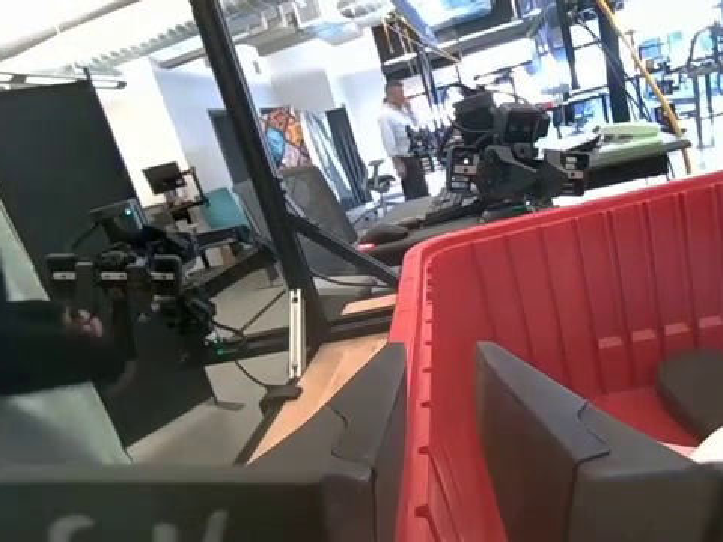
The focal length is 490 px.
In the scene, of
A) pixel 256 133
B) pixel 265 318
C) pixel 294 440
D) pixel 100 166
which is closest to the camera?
pixel 294 440

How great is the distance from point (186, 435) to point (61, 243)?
1.06 meters

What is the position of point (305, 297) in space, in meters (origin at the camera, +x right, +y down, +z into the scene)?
(-0.094, 0.045, 0.839)

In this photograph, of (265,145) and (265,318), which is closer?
(265,145)

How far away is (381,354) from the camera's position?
0.317 feet

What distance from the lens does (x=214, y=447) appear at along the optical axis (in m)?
2.24

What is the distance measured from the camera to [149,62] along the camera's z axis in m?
5.36

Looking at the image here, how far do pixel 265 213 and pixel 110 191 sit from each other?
1.93 metres

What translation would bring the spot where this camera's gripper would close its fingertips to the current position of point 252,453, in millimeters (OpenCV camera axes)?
(-149, 200, 485)

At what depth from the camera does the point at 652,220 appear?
404 mm

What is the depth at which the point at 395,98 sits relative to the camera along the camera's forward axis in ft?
17.04

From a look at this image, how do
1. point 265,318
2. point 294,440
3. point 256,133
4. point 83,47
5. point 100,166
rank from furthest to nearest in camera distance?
point 83,47 → point 100,166 → point 265,318 → point 256,133 → point 294,440

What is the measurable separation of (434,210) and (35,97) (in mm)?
2001

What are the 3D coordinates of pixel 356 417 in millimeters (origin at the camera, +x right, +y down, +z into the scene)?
(-1, 21, 69)

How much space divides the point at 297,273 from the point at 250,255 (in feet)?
0.63

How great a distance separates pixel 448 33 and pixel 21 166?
427.3 cm

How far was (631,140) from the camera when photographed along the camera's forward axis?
964mm

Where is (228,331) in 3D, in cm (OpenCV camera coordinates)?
(-25.6, 11.9, 96.8)

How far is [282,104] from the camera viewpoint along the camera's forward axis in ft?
18.28

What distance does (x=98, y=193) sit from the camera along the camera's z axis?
236.5cm

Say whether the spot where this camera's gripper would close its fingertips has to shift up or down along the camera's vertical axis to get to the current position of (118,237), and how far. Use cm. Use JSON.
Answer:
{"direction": "up", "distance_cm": 7.4}

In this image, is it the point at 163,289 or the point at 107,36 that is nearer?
the point at 163,289

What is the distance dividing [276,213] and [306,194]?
1.06 metres

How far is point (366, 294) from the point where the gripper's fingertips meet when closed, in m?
0.94

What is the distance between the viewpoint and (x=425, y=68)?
5.07m

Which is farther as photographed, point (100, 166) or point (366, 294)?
point (100, 166)

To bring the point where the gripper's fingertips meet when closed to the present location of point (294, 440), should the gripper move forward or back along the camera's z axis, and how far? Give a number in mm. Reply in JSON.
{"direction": "back", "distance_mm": 45}
